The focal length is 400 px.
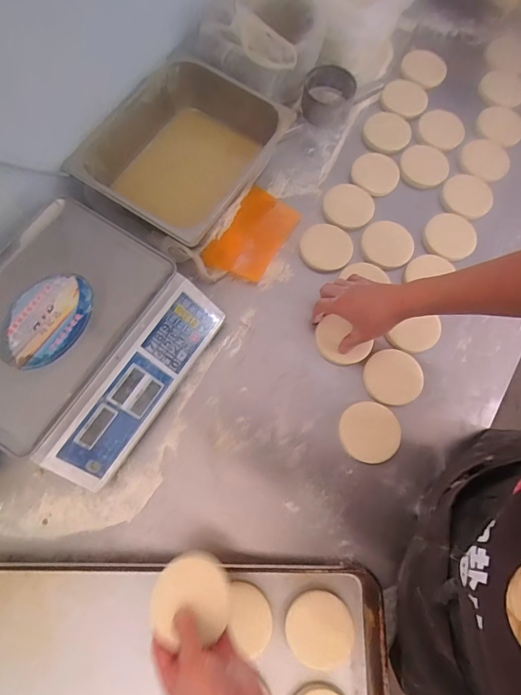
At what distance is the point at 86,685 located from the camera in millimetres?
554

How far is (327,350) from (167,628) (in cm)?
44.7

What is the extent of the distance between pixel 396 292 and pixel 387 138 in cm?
45.6

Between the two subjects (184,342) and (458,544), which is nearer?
(458,544)

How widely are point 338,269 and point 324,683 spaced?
63.3cm

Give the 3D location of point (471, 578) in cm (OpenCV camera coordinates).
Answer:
(18.0, 19.8, 34.5)

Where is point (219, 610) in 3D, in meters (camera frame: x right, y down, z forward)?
(-0.049, 0.316, 0.486)

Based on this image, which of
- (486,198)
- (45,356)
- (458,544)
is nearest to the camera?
(458,544)

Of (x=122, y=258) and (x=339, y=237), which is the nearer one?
(x=122, y=258)

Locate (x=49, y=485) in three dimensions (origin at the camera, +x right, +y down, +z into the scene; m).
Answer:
(-0.320, 0.209, 0.609)

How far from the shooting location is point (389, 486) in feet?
2.078

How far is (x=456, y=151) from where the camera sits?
2.664 feet

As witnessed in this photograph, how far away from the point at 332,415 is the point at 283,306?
0.212 metres

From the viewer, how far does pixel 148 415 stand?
613mm

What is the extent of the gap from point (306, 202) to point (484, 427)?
51.3 centimetres

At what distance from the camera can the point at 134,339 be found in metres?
0.583

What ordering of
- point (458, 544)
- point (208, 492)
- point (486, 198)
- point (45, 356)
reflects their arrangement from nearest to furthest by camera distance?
1. point (458, 544)
2. point (45, 356)
3. point (208, 492)
4. point (486, 198)

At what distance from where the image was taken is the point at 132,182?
0.860 meters

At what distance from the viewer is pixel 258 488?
623 millimetres

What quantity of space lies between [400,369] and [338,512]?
0.813 ft

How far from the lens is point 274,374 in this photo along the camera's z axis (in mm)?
682

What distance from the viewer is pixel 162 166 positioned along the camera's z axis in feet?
2.762

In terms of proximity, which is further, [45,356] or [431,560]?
[45,356]
